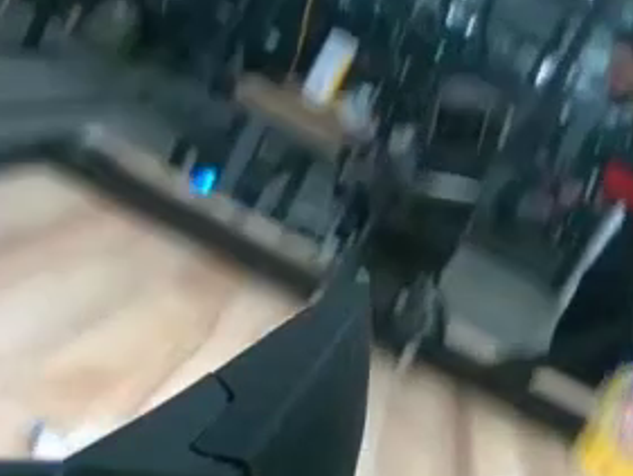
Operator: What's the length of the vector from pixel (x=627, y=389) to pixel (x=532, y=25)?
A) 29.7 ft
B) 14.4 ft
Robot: B)
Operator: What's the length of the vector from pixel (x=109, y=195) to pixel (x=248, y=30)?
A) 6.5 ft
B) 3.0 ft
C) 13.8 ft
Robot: C)
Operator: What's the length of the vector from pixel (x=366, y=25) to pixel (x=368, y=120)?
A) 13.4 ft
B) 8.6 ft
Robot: B)
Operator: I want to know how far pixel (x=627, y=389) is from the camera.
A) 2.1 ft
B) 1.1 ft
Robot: A)
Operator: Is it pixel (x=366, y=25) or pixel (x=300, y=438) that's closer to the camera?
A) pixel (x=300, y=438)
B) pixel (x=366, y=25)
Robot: A)
